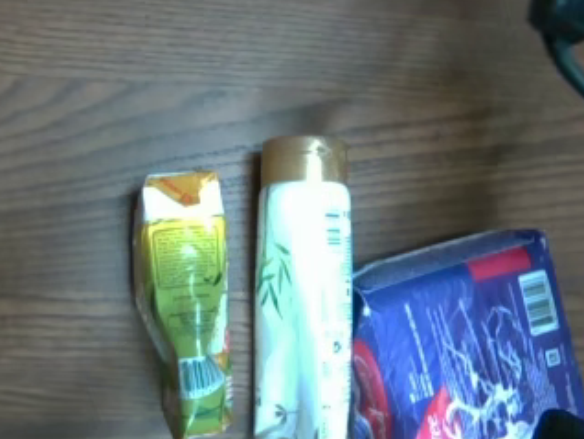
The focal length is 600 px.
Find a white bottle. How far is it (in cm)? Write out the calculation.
Position in the image: (303, 225)
Endpoints: (256, 333), (349, 333)
Apparent size = 349 - 256 = 93 px
True size ≈ 5.1 cm
Distance from the camera = focal length × true size / apparent size = 600 × 5.1 / 93 = 32.9 cm
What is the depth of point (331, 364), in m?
0.299
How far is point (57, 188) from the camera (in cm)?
33.7
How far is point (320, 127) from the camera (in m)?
0.364
